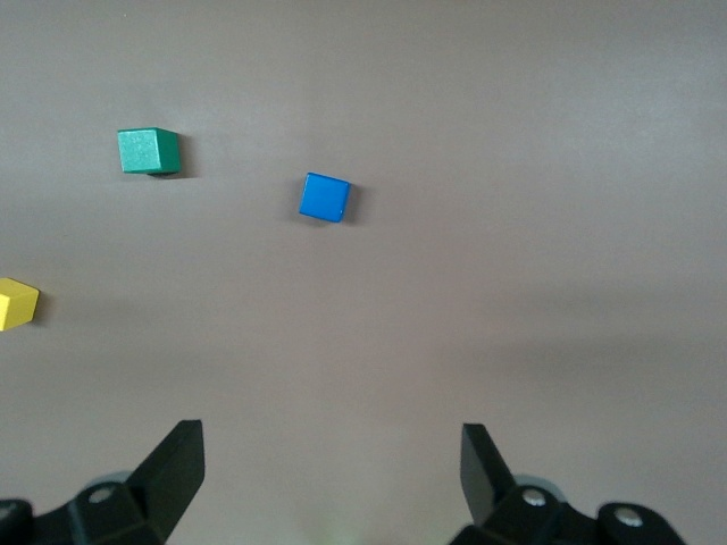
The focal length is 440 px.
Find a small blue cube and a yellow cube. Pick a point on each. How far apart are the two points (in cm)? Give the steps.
Small blue cube: pixel (324, 198), depth ≈ 51.0 cm
Yellow cube: pixel (18, 298), depth ≈ 56.5 cm
Difference in the image plane ≈ 42.0 cm
Depth difference = 56.5 - 51.0 = 5.5 cm
Total distance = √(difference in the image plane² + depth difference²) = √(42.0² + 5.5²) = 42.4 cm
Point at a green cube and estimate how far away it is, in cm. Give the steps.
Position in the image: (148, 150)
Edge pixels: (149, 127), (149, 173)
Size in pixels = 173 - 127 = 46 px
Real size ≈ 5.2 cm
Depth = focal length · real size / size in pixels = 440 · 5.2 / 46 = 49.7 cm
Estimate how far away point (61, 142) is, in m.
0.567
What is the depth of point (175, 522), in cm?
12.6
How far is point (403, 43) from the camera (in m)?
0.526
